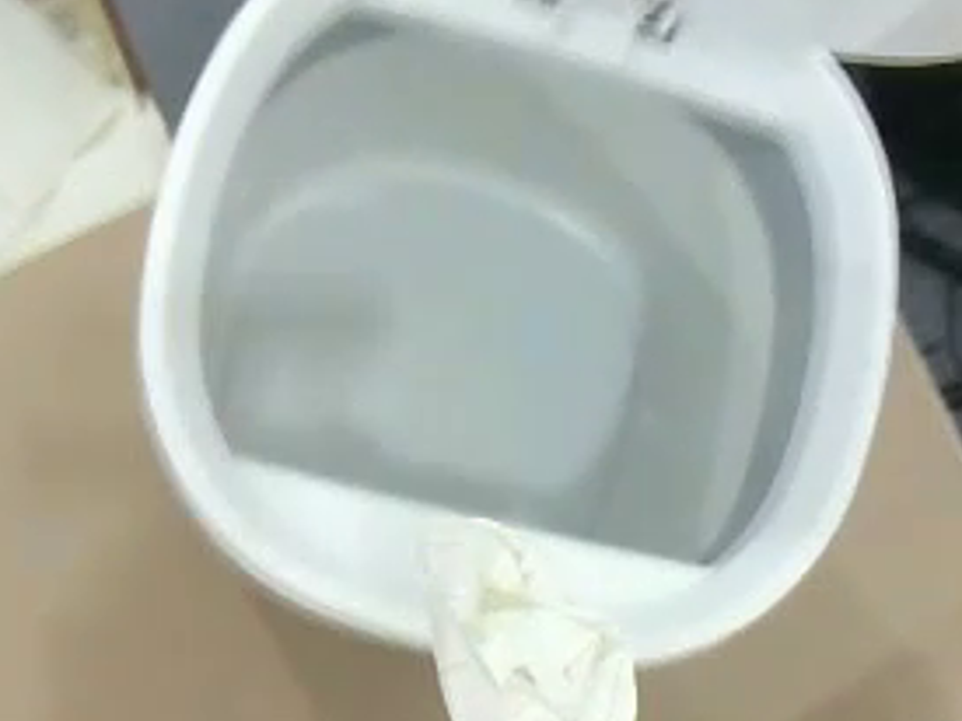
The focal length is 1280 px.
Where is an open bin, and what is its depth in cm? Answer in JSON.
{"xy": [508, 320], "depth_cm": 35.4}
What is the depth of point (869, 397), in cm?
23.1
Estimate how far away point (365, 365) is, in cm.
34.2
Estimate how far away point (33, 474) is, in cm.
31.7
